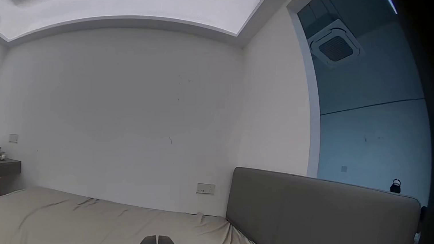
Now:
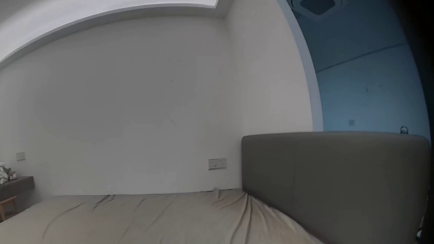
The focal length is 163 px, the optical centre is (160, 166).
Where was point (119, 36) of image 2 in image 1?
[138, 42]
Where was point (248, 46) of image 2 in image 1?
[260, 80]
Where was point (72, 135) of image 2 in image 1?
[69, 130]
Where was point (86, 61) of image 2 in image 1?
[100, 60]
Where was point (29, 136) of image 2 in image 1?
[26, 120]
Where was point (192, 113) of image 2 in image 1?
[192, 134]
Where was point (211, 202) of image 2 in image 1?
[192, 226]
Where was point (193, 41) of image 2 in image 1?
[207, 64]
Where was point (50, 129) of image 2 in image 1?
[49, 119]
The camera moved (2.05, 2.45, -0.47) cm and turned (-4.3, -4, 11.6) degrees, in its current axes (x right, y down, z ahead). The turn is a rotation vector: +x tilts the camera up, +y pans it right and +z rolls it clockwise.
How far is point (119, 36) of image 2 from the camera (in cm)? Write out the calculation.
In image 1: (138, 42)
Lens distortion: too large to triangulate
Depth ≈ 127.9 cm
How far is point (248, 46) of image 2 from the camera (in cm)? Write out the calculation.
In image 1: (260, 80)
Lens distortion: too large to triangulate
Depth ≈ 100.2 cm
